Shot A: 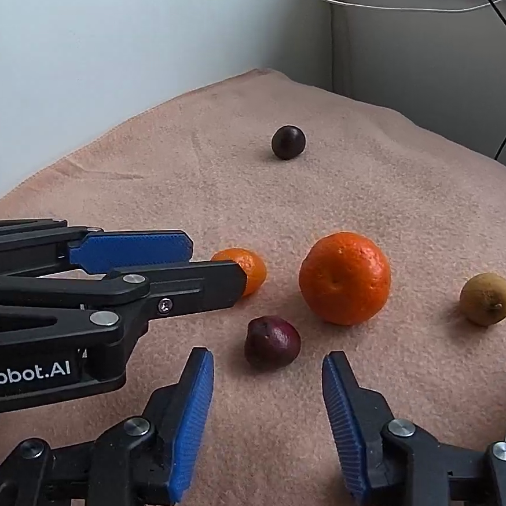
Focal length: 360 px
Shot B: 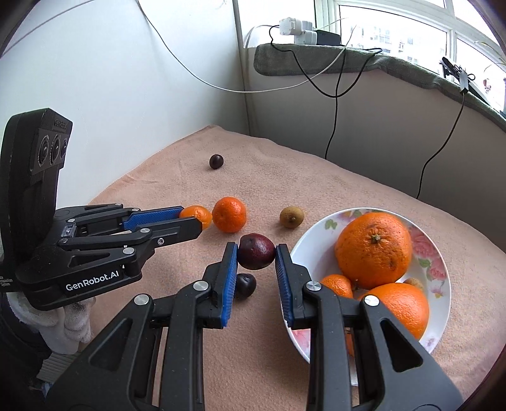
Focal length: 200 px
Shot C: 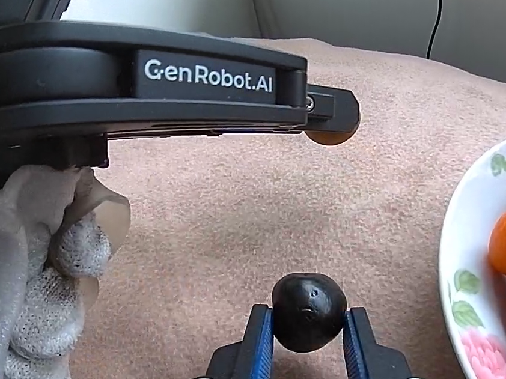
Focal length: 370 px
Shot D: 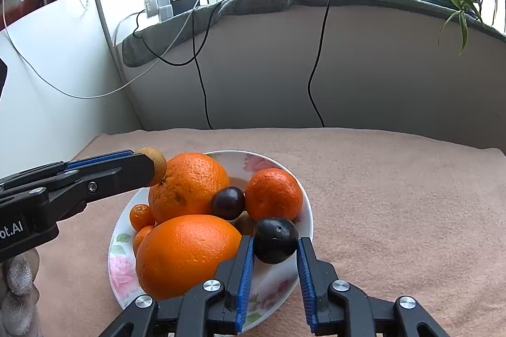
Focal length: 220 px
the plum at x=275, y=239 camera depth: 0.115 m
